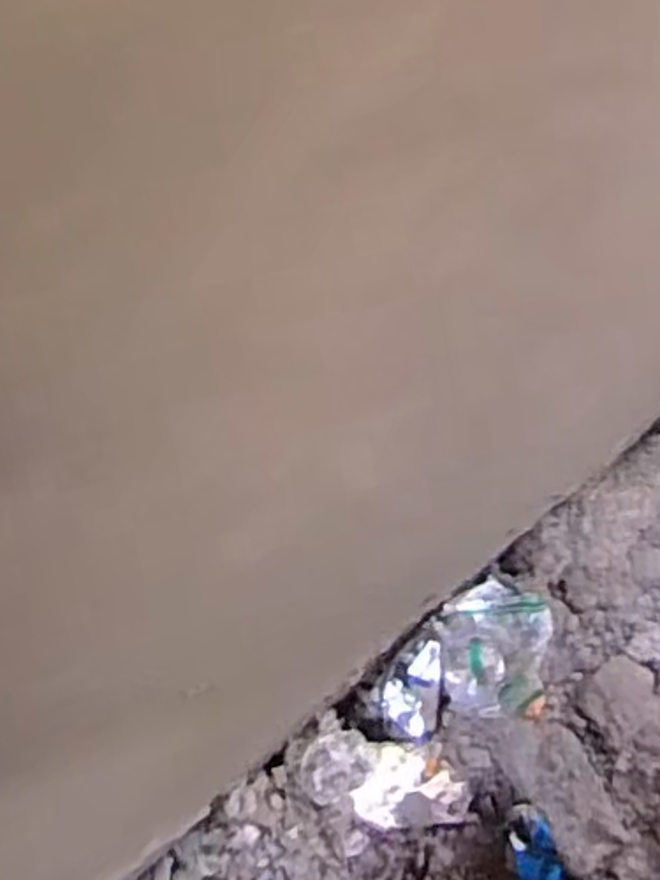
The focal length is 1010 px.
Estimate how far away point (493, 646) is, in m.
0.92
